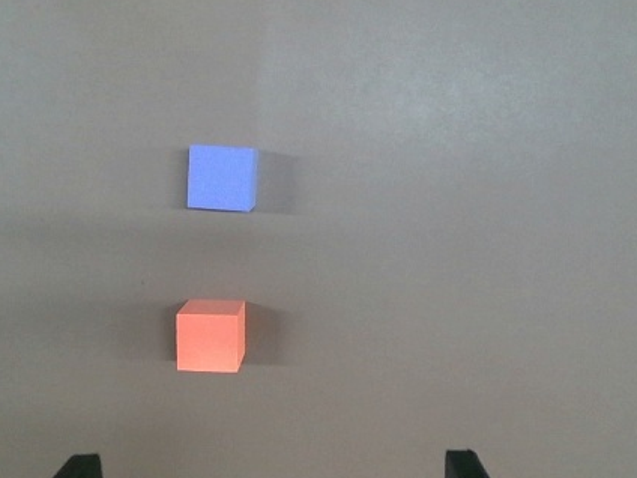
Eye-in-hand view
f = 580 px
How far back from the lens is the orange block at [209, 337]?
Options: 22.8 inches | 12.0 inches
22.8 inches
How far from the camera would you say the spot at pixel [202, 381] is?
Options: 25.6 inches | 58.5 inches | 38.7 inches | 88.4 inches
25.6 inches
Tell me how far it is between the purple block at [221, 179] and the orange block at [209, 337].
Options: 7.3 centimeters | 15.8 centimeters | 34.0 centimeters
15.8 centimeters
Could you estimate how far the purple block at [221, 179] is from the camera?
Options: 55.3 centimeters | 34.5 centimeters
55.3 centimeters
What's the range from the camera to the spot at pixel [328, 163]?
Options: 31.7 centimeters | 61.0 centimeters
61.0 centimeters
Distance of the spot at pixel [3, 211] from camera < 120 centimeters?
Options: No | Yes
Yes
